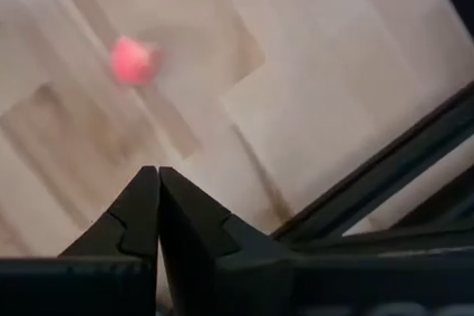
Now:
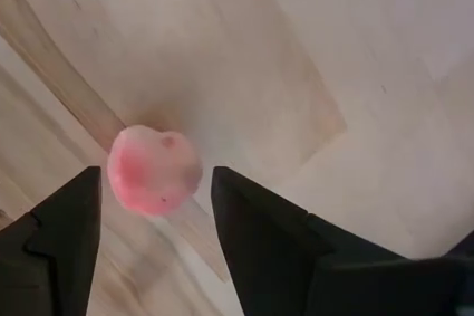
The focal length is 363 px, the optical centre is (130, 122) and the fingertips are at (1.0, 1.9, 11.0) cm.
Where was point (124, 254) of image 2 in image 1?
[119, 127]
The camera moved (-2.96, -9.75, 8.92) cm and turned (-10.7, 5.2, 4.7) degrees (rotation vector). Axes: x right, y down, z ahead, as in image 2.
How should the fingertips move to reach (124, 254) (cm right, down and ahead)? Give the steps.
Match in image 1: (119, 127)
Lens distortion: small
With the camera's turn undone = (119, 127) rotated by (10.7, -5.2, -4.7) degrees = (83, 61)
Shift in y = 61 - 254 = -193 px
Pixels from centre = 61 - 122 = -61 px
Depth = (focal length * move down - pixels from centre * move ahead) / shift = (363 * (-9.75) - (-61) * 8.92) / (-193) = (-3539.25 - (-544.12)) / (-193) = -2995.13 / (-193) = 15.5 cm
Right of the camera = (x - centre x) * depth / focal length = (124 - 130) * 15.5 / 363 = -0.3 cm
Down from the camera = (y - centre y) * depth / focal length = (254 - 122) * 15.5 / 363 = 5.6 cm
Offset = (right, down, depth) - fingertips = (-0.3, 5.6, 15.5) - (1.0, 1.9, 11.0) = (-1.3, 3.7, 4.5) cm
Between the fingers? no
